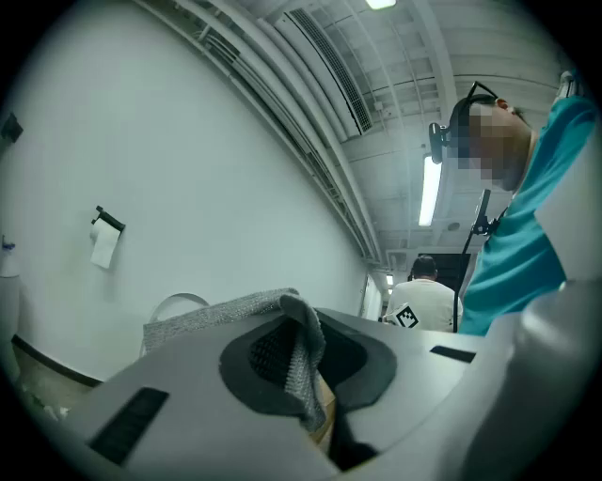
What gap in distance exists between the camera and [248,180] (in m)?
1.043

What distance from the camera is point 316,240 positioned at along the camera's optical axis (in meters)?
1.738

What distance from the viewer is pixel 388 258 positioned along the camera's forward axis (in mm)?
2924

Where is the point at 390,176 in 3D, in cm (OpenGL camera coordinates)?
(118.0, 81.5, -155.5)

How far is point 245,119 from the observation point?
969mm

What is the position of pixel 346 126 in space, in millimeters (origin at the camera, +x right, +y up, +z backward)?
(441, 1055, -1080)

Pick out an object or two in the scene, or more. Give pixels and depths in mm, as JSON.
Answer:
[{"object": "grey cloth", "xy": [306, 357], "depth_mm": 78}]

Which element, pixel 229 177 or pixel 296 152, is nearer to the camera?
pixel 229 177

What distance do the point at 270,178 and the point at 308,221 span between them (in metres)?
0.656

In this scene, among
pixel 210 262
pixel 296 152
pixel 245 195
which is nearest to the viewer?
pixel 210 262

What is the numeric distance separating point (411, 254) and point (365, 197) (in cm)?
176.2

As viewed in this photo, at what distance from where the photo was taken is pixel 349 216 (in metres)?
2.147

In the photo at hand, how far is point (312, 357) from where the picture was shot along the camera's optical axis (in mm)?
77

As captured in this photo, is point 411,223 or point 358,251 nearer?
point 411,223

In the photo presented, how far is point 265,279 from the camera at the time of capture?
1172 millimetres

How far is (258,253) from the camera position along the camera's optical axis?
112.1 centimetres

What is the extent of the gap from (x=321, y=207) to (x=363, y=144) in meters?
0.928

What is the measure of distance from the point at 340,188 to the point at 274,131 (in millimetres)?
976
